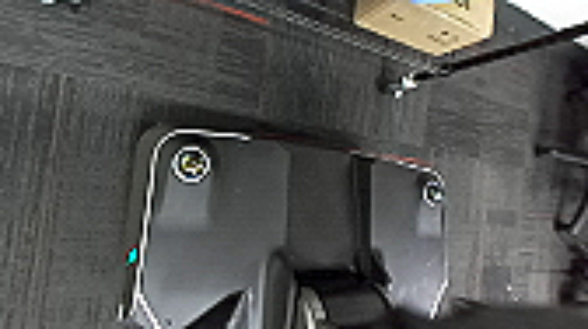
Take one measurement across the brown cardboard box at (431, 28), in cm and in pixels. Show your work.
Actual size ≈ 26.4 cm
Edges: (369, 28), (491, 28)
Apparent size = 491 − 369 = 122 px
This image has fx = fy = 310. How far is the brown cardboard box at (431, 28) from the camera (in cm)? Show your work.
Distance from the camera = focal length × actual size ÷ apparent size = 310 × 26.4 ÷ 122 = 67.1 cm
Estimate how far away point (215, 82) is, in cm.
76.6
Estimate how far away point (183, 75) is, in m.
0.731
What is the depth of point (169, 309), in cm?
44.8
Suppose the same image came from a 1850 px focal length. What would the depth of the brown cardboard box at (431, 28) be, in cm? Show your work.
Distance from the camera = focal length × actual size ÷ apparent size = 1850 × 26.4 ÷ 122 = 400.3 cm
